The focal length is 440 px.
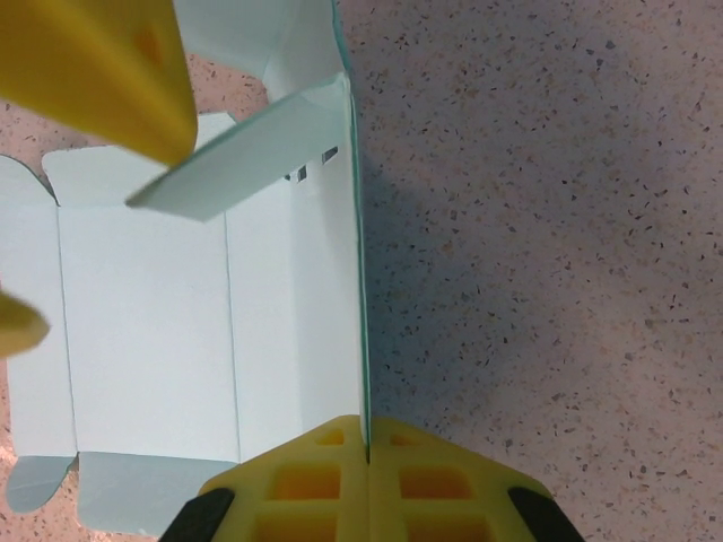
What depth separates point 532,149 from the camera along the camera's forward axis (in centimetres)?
20.9

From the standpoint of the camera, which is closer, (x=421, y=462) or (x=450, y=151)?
(x=421, y=462)

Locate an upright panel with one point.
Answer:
(339,282)

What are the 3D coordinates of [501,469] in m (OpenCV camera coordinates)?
(0.022, 0.030, 0.069)

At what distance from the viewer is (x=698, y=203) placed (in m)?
0.196

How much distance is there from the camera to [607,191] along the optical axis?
203 millimetres

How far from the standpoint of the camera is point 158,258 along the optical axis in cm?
23.2

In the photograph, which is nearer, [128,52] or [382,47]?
[128,52]

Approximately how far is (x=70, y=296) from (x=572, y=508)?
277 millimetres

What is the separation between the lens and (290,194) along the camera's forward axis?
0.221m

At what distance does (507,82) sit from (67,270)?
0.820 ft

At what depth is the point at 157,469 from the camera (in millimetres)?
235

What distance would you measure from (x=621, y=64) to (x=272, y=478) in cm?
23.0

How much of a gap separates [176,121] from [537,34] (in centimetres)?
20.0

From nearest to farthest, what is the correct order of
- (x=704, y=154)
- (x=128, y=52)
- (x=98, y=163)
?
(x=128, y=52) < (x=704, y=154) < (x=98, y=163)

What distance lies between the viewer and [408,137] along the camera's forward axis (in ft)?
0.723

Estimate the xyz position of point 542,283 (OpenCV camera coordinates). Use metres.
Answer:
(0.084, 0.004, 0.207)

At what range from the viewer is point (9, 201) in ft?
0.791
